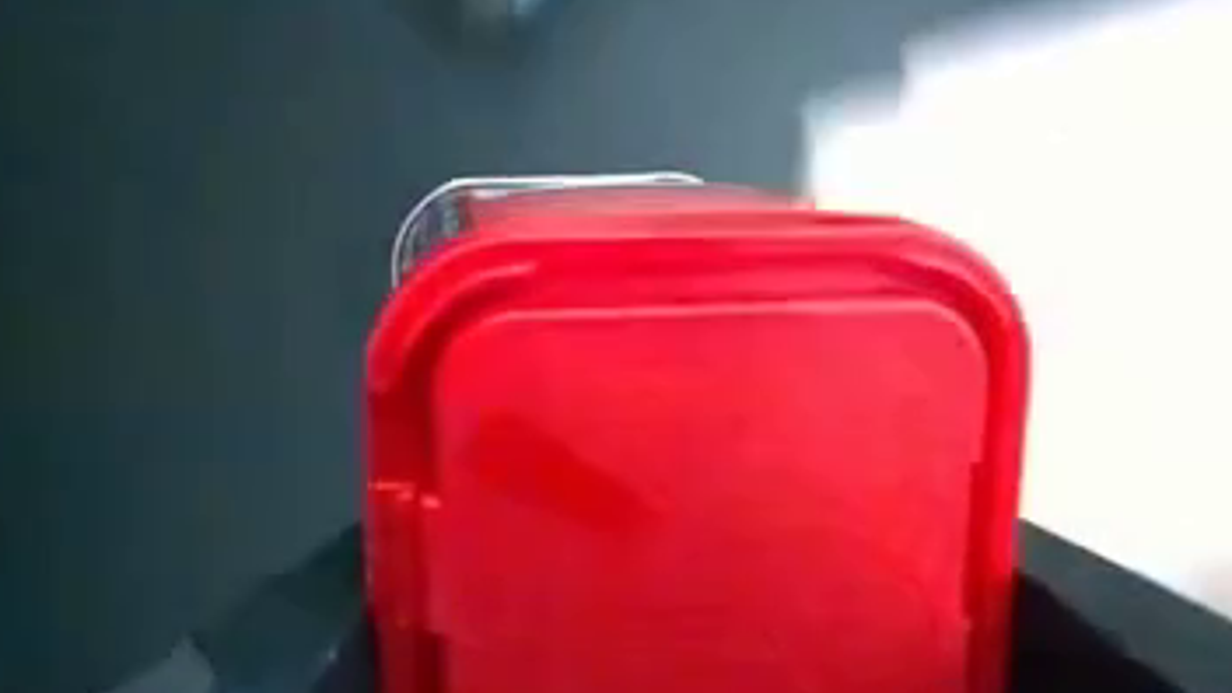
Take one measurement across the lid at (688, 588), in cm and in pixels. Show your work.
Real size ≈ 4.6 cm
Edge pixels: (369, 588), (1009, 588)
Size in pixels = 1009 - 369 = 640 px
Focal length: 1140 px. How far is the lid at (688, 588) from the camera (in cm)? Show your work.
Depth = focal length × real size / size in pixels = 1140 × 4.6 / 640 = 8.2 cm
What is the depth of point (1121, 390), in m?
0.23
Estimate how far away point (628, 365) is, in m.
0.08
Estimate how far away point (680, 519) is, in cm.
7.8
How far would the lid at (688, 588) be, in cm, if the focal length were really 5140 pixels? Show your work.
Depth = focal length × real size / size in pixels = 5140 × 4.6 / 640 = 36.9 cm
